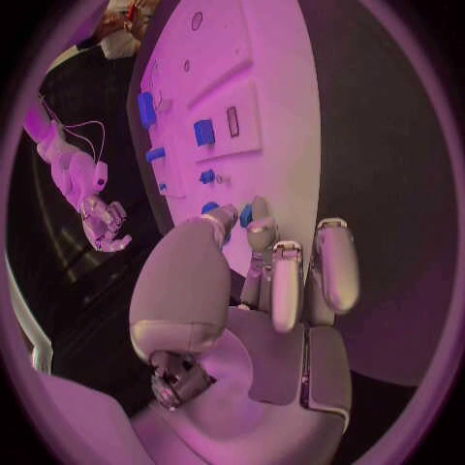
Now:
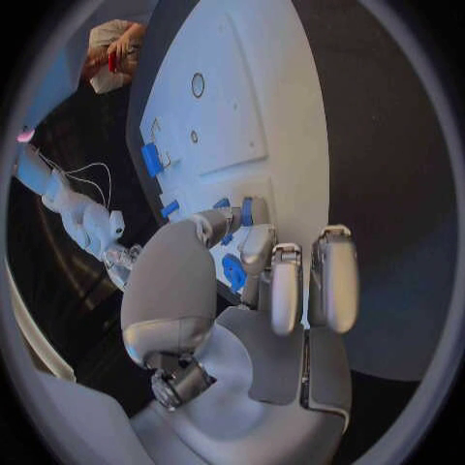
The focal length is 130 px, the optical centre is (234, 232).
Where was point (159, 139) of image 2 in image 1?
[155, 83]
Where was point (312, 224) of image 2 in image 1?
[302, 126]
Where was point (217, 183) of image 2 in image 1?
[203, 108]
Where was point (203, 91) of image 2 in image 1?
[200, 24]
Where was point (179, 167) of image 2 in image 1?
[171, 110]
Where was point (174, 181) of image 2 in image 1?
[164, 127]
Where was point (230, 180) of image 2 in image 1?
[215, 99]
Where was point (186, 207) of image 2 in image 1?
[172, 153]
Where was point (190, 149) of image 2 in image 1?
[182, 81]
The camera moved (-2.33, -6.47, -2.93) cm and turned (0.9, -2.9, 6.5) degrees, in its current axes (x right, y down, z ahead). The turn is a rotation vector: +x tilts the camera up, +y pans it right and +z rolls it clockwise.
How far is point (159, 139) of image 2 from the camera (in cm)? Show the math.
In image 1: (155, 83)
Lens distortion: too large to triangulate
Estimated depth ≈ 18.1 cm
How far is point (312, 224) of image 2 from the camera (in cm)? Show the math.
In image 1: (302, 126)
Lens distortion: too large to triangulate
Estimated depth ≈ 10.9 cm
